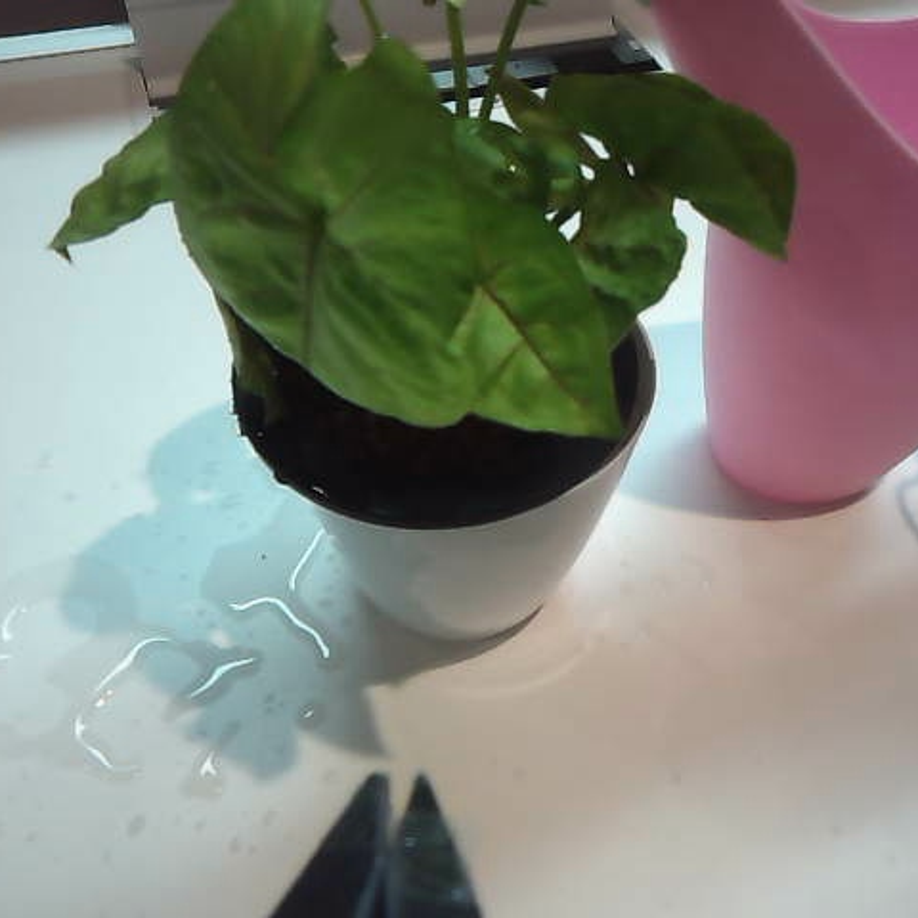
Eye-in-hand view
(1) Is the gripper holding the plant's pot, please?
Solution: No, the gripper isn't holding the pot.
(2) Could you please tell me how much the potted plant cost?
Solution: The photo can't show its price.
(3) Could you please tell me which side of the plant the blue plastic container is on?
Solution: The container is pink, on the right.
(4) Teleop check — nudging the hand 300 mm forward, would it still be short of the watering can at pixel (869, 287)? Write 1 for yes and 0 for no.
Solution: 0
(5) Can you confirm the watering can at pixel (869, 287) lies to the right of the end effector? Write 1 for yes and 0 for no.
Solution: 1
